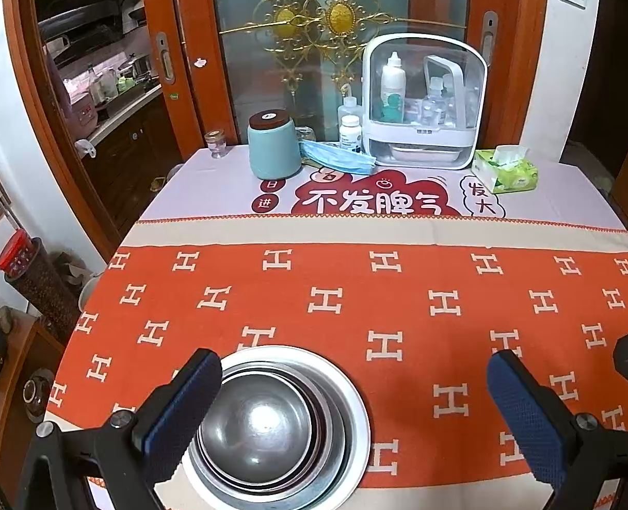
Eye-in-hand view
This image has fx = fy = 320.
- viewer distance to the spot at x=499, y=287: 17 inches.
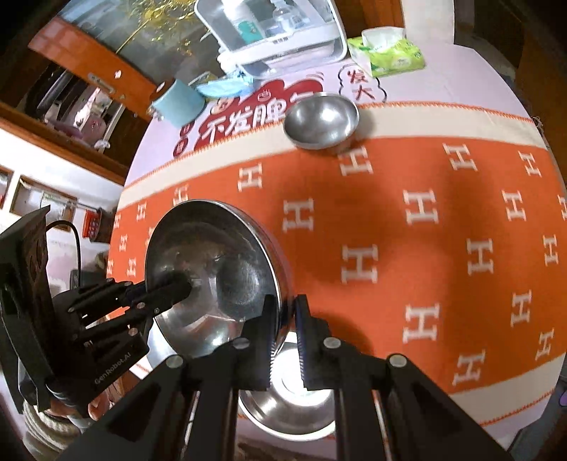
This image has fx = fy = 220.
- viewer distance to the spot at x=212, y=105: 18 inches.
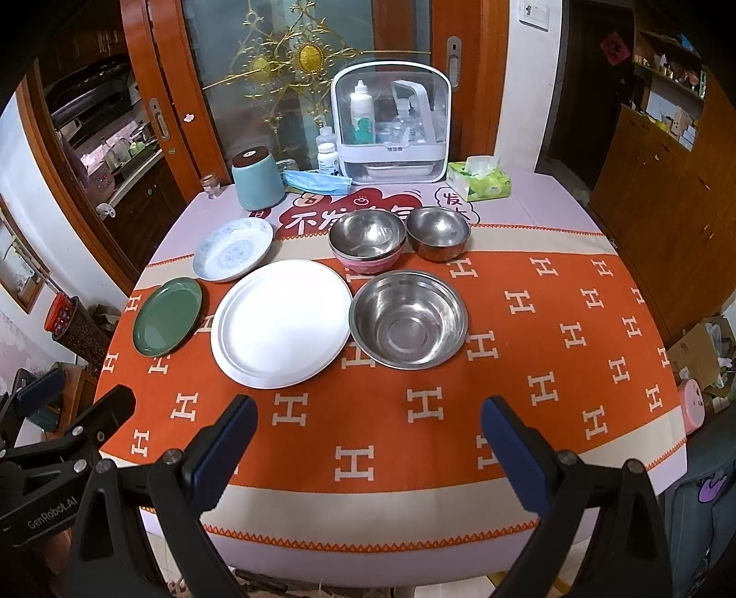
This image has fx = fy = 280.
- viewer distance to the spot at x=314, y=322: 16 inches.
